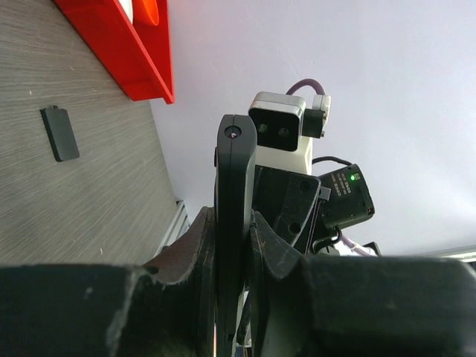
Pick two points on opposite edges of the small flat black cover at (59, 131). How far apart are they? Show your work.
Actual size ≈ 6.0 cm
Opposite edges: (51, 105), (68, 160)
Size in pixels = √((68 − 51)² + (160 − 105)²) = 58 px
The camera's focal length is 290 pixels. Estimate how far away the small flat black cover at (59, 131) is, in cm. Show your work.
Distance from the camera = focal length × actual size ÷ size in pixels = 290 × 6.0 ÷ 58 = 30.0 cm
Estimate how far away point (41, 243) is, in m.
0.267
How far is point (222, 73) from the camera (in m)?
0.681
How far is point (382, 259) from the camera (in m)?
0.035
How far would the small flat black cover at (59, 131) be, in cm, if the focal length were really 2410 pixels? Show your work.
Distance from the camera = focal length × actual size ÷ size in pixels = 2410 × 6.0 ÷ 58 = 249.3 cm
